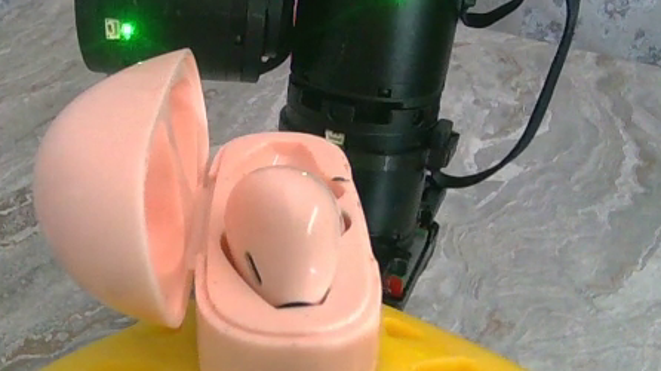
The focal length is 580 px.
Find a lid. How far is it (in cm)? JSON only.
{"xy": [123, 155], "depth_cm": 6.1}
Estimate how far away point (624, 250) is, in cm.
36.2
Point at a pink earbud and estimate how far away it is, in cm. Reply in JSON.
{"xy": [282, 214], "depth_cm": 5.9}
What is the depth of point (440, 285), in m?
0.335
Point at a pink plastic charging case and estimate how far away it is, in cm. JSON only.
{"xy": [129, 199], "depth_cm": 5.9}
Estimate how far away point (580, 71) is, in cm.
53.8
